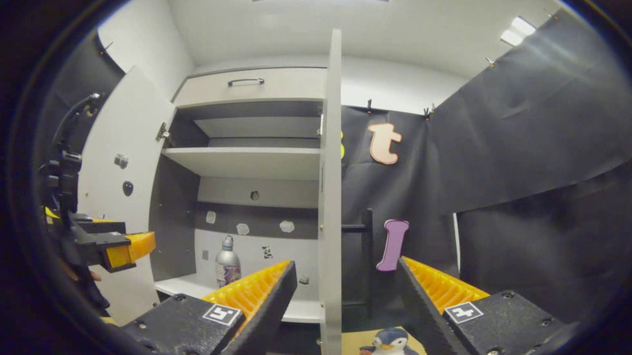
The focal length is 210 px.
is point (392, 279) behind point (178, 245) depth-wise Yes
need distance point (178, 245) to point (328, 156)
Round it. 64 centimeters
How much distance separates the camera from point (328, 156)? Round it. 19 centimeters
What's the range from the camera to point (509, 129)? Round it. 49 centimeters
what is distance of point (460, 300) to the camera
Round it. 7 centimeters
